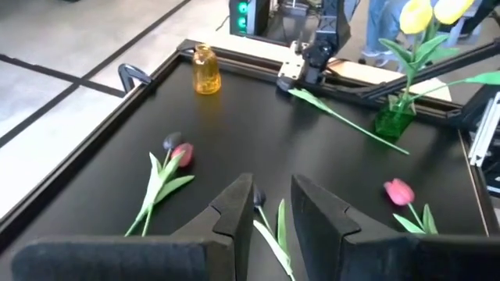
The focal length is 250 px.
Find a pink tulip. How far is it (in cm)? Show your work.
Pixel: (400, 191)
Edges: (393, 179), (406, 205)
Apparent size = √((406 − 393)² + (205 − 179)²) = 29 px
Actual size ≈ 4.8 cm
Depth = focal length × actual size ÷ apparent size = 250 × 4.8 ÷ 29 = 41.4 cm
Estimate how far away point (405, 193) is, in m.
0.434
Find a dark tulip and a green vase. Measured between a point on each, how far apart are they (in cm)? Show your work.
Dark tulip: at (174, 139), depth ≈ 48.1 cm
Green vase: at (394, 117), depth ≈ 52.5 cm
Offset across the image ≈ 44.8 cm
Depth offset = 52.5 − 48.1 = 4.4 cm
Total distance = √(offset across the image² + depth offset²) = √(44.8² + 4.4²) = 45.0 cm
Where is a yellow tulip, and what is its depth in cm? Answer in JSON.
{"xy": [447, 16], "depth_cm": 34.3}
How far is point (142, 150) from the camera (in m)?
0.499
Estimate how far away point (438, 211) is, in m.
0.443
